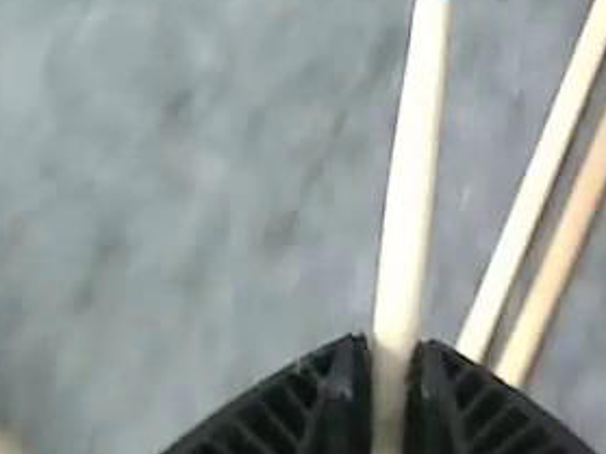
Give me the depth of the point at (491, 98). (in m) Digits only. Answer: 0.206
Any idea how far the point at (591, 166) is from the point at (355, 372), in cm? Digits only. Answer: 9.9
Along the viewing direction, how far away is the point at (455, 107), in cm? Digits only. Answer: 20.7
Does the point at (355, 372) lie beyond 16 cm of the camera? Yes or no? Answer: no
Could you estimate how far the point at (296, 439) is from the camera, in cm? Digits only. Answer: 11.1
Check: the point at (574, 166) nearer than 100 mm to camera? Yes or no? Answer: no
